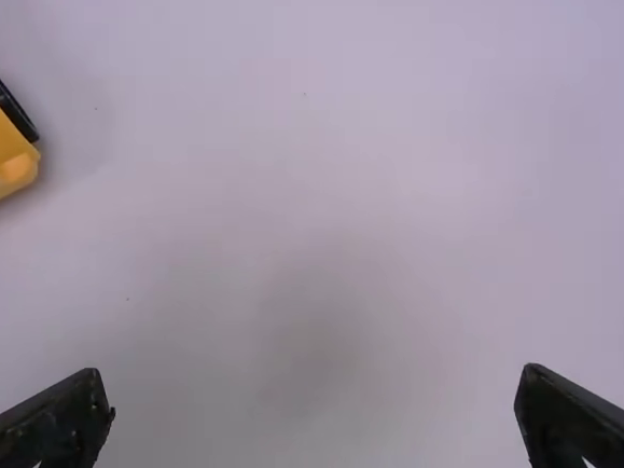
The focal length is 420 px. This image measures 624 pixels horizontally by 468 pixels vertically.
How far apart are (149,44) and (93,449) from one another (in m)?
0.136

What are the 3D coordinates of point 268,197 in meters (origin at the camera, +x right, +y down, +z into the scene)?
(-0.017, -0.014, 0.167)

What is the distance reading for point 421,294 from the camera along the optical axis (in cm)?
18.4

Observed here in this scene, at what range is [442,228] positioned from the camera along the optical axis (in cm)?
19.0

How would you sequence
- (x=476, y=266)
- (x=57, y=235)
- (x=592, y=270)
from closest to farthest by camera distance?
(x=57, y=235) < (x=476, y=266) < (x=592, y=270)

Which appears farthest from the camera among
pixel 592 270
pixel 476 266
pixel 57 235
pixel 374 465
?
pixel 592 270

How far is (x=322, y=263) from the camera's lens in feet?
0.562

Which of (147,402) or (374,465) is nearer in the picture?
(147,402)

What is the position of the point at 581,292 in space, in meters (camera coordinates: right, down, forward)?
(0.137, 0.030, 0.213)

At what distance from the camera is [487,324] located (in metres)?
0.194

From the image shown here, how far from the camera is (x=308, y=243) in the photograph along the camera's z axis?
170 millimetres

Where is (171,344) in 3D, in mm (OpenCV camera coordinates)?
(-50, 40, 151)

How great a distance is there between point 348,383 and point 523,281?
99 mm

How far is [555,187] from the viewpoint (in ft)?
0.700

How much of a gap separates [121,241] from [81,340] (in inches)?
1.42

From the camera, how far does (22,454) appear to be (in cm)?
6.8

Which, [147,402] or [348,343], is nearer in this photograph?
[147,402]

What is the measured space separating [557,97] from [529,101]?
1.9 centimetres

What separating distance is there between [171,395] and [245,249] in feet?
0.192

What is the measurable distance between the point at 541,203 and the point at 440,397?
0.108 meters

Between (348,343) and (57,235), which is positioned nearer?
(57,235)

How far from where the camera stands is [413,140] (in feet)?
0.621

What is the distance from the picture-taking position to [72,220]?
14.5cm
